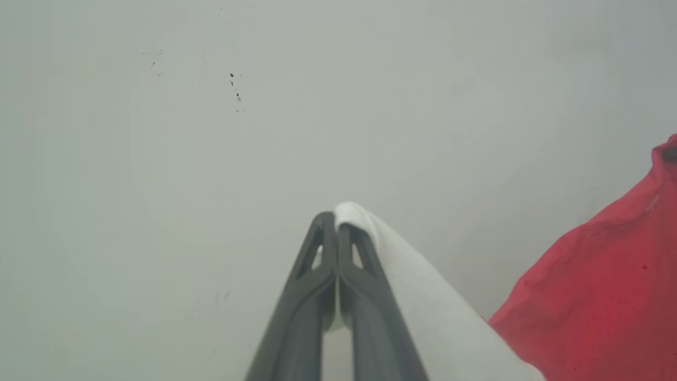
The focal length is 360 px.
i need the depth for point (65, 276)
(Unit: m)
0.43 m
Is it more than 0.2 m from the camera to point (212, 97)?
Yes
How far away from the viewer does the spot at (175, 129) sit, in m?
0.45 m
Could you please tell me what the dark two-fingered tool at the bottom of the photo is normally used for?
It is normally used for gripping and holding objects.
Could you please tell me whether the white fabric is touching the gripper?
Yes, it is.
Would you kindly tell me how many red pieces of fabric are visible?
There is one.
